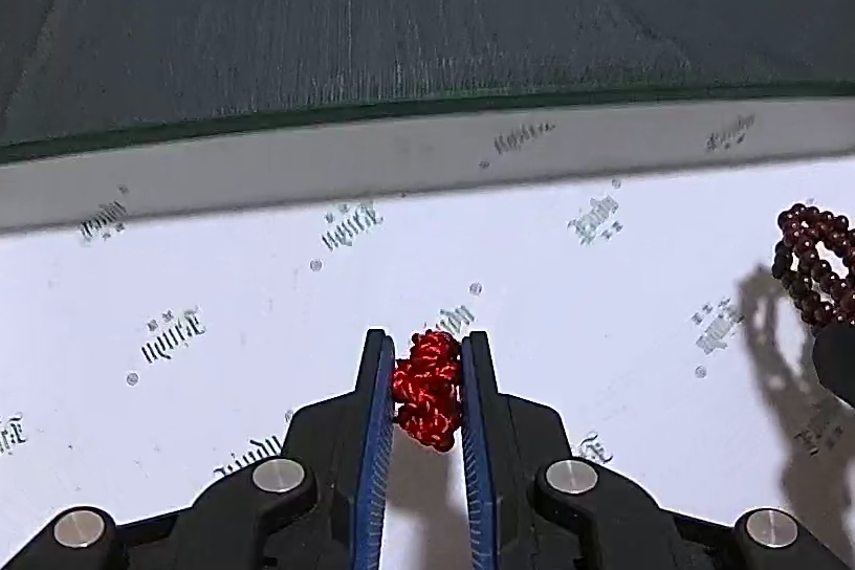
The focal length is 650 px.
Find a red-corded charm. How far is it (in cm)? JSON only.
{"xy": [424, 379], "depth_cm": 11.1}
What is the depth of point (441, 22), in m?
0.273
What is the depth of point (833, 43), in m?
0.278
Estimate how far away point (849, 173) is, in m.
0.202
